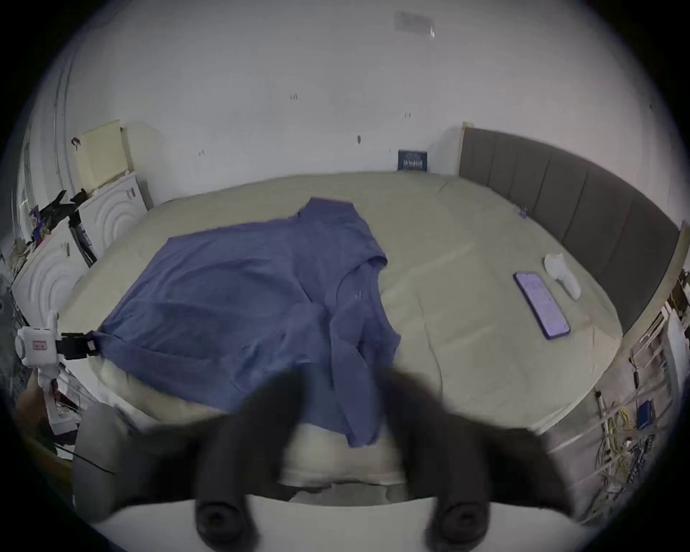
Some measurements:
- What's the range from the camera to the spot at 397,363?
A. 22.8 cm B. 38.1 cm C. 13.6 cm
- A
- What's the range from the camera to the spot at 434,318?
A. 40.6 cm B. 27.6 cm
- B
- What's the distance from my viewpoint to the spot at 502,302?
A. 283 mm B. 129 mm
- A
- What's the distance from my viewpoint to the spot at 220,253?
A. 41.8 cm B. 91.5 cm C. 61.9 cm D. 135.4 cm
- A
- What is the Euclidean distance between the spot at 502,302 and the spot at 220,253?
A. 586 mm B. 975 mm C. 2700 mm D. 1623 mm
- A
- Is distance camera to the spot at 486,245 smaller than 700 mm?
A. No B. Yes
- B
